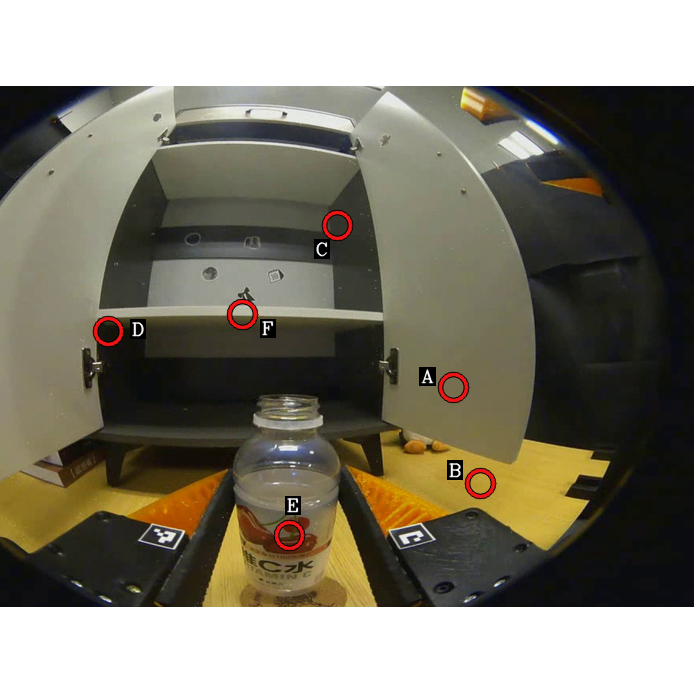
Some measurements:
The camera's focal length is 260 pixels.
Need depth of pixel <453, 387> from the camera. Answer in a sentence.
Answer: The estimated depth of pixel <453, 387> from the camera is 11.2 inches.
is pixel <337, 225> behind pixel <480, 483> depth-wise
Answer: Yes
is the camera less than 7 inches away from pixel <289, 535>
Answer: Yes
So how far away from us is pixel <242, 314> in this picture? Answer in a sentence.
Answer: As far as I can tell, pixel <242, 314> is 12.5 inches from the camera.
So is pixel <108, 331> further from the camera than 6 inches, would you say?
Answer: Yes
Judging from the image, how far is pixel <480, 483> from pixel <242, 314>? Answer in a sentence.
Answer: The Euclidean distance from pixel <480, 483> to pixel <242, 314> measures 21.1 inches.
